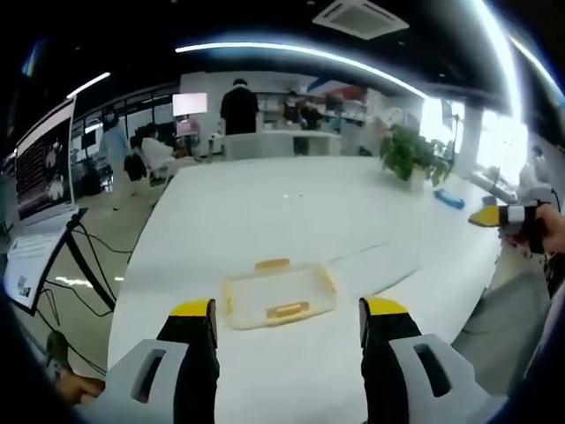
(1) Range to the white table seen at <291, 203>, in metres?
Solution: 0.575 metres.
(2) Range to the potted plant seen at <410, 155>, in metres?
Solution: 0.651 metres.
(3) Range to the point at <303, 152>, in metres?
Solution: 3.992 metres.
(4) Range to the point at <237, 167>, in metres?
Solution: 0.950 metres.
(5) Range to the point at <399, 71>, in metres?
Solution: 3.017 metres.
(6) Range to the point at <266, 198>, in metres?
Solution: 0.606 metres.
